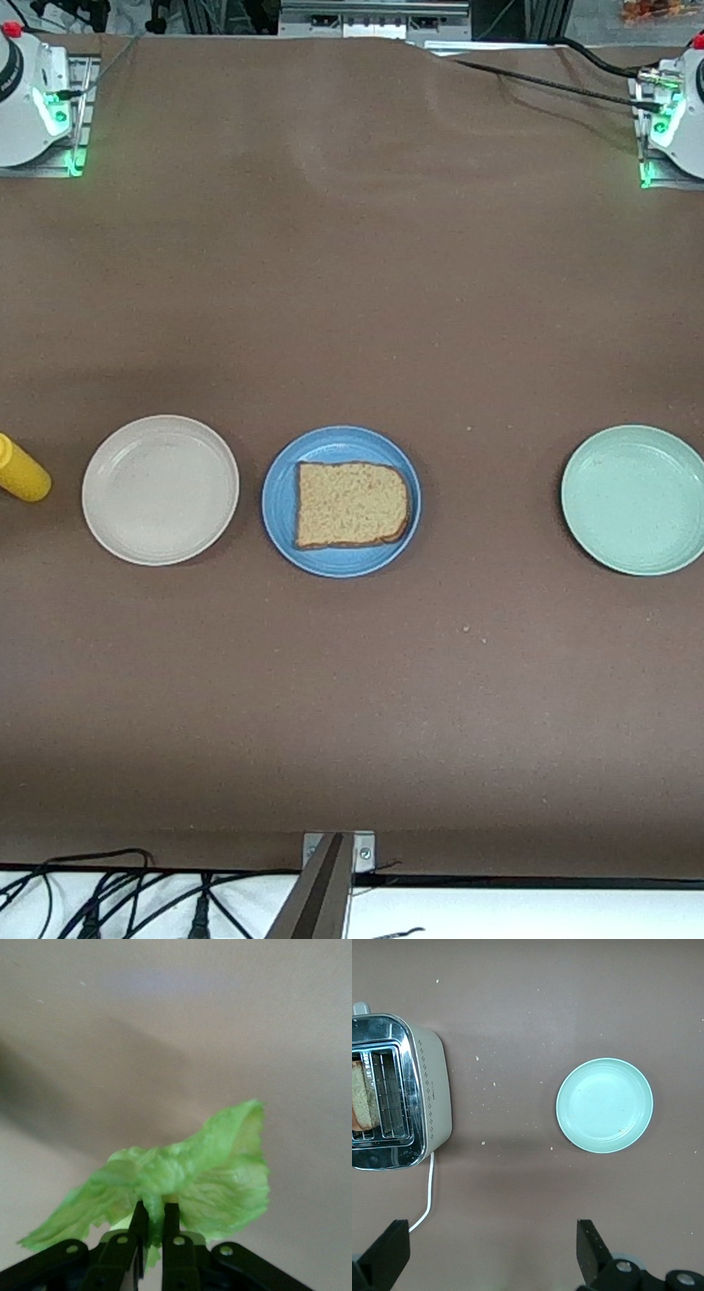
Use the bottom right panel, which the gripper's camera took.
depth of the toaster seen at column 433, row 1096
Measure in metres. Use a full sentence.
Along the camera's viewing axis, the toaster seen at column 433, row 1096 is 0.490 m out.
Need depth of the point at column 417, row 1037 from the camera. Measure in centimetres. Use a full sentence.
In camera coordinates, the point at column 417, row 1037 has a depth of 44.8 cm.
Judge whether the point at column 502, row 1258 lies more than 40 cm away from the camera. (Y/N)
Y.
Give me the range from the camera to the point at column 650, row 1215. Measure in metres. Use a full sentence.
Seen from the camera, the point at column 650, row 1215 lies at a depth of 0.655 m.
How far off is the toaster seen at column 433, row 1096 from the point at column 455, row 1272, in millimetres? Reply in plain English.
Straight-line distance, the point at column 455, row 1272 to the toaster seen at column 433, row 1096: 459 mm.
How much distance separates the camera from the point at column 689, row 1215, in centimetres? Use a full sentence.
Measured from the camera, the point at column 689, row 1215 is 65.5 cm away.
